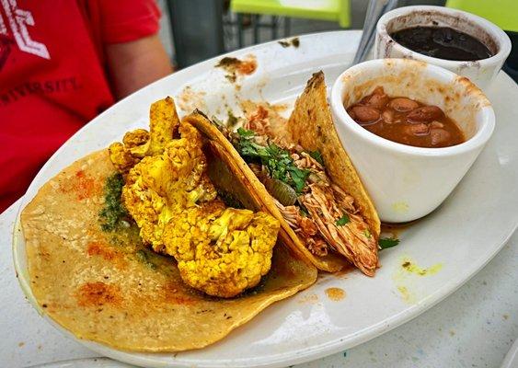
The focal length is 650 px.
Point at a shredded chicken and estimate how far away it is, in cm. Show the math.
Pixel: (317, 201)
Endpoints: (249, 113), (373, 275)
Apparent size = sqrt((373 - 249)^2 + (275 - 113)^2) = 204 px
Physical size ≈ 9.7 cm
Depth = focal length * physical size / apparent size = 650 * 9.7 / 204 = 30.9 cm
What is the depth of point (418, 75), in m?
0.327
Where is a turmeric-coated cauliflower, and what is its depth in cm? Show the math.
Pixel: (197, 219)
Endpoints: (143, 158), (254, 285)
Apparent size = sqrt((254 - 143)^2 + (285 - 158)^2) = 169 px
Physical size ≈ 7.5 cm
Depth = focal length * physical size / apparent size = 650 * 7.5 / 169 = 28.8 cm
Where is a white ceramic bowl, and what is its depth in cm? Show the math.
Pixel: (408, 164)
Endpoints: (401, 59), (421, 215)
Apparent size = sqrt((421 - 401)^2 + (215 - 59)^2) = 157 px
Physical size ≈ 7.5 cm
Depth = focal length * physical size / apparent size = 650 * 7.5 / 157 = 31.1 cm
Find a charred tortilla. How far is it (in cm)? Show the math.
Pixel: (132, 272)
Endpoints: (24, 234), (256, 314)
Apparent size = sqrt((256 - 24)^2 + (314 - 234)^2) = 245 px
Physical size ≈ 10.7 cm
Depth = focal length * physical size / apparent size = 650 * 10.7 / 245 = 28.4 cm
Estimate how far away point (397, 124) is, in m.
0.314
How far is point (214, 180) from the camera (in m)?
0.334
